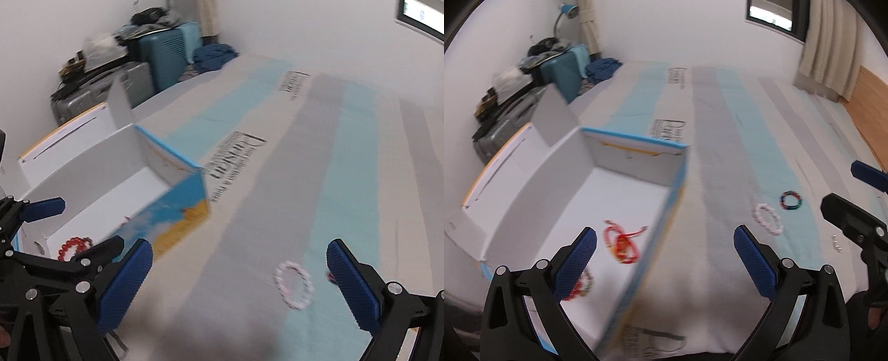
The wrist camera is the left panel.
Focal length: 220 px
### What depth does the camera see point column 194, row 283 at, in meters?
0.31

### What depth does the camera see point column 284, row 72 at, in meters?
0.93

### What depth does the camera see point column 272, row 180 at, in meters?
0.47

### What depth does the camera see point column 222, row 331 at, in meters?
0.25

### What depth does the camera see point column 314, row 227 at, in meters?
0.37

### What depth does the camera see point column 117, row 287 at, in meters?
0.07

